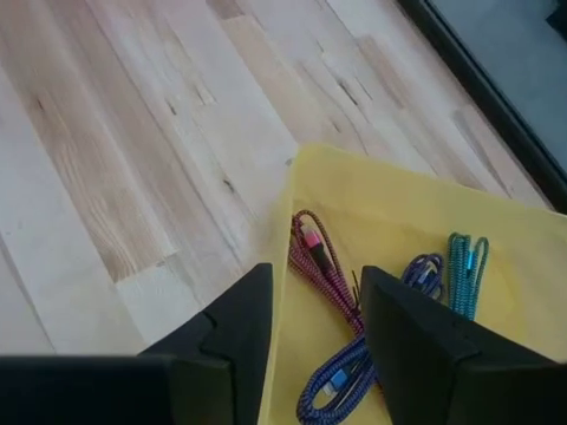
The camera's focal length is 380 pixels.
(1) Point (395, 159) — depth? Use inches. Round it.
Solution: Its depth is about 13 in.
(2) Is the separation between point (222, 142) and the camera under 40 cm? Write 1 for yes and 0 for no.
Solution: 1
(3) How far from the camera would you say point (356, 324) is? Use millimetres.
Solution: It's 253 mm away.
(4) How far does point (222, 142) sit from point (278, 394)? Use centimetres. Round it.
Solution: Roughly 18 cm.
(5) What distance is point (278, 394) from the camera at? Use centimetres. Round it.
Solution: I'd say 23 cm.
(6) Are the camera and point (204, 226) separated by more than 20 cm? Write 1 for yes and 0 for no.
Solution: 1
